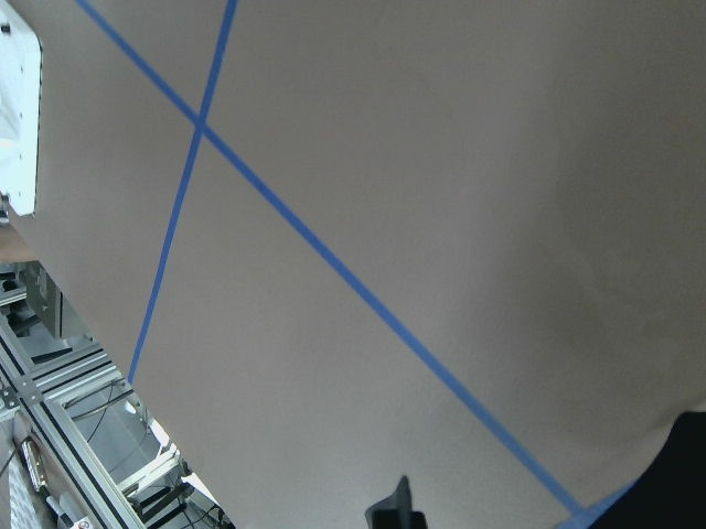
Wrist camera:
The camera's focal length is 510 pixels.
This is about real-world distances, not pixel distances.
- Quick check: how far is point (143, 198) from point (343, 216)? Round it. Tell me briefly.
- Looks like 26 centimeters.
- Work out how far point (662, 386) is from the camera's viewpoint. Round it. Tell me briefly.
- Roughly 27 centimeters.
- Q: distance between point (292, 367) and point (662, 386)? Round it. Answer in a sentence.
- The distance is about 29 centimeters.
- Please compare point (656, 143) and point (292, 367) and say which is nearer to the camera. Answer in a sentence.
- That would be point (656, 143).
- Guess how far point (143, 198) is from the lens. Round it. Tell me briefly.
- Maybe 52 centimeters.
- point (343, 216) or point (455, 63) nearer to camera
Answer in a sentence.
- Pretty sure it's point (455, 63).
